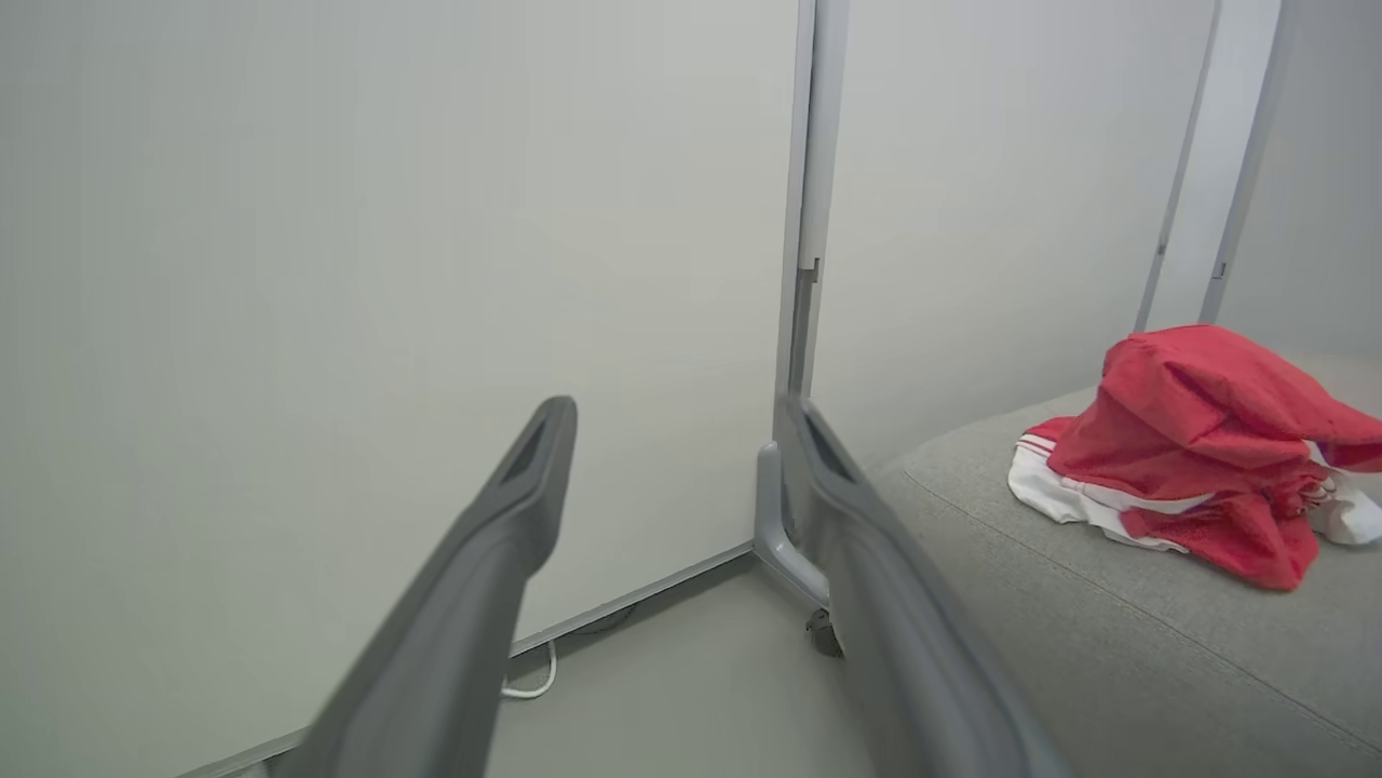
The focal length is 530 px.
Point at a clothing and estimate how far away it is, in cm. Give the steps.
Location: (1182, 466)
Endpoints: (1180, 550), (1247, 339)
Span in the image = sqrt((1247 - 1180)^2 + (550 - 339)^2) = 221 px
True span: about 15.9 cm
Distance from the camera = focal length * true span / span in the image = 530 * 15.9 / 221 = 38.1 cm
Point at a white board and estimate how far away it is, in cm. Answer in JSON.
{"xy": [385, 217], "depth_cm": 45.1}
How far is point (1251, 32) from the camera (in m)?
1.07
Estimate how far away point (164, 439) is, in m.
0.41
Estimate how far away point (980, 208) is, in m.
0.90
